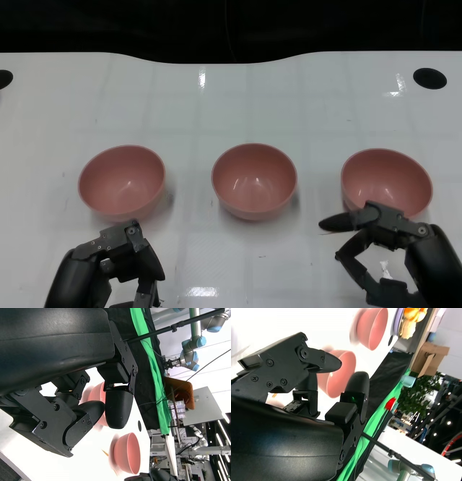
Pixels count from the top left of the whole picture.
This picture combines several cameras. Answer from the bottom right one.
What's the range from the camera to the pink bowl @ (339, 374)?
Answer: 0.387m.
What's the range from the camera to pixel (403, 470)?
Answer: 1.275m.
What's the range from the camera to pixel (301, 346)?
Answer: 0.083m.
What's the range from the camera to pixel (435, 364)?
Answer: 2.036m.
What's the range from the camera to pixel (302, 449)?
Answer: 0.066m.
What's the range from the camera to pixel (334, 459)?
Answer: 0.083m.
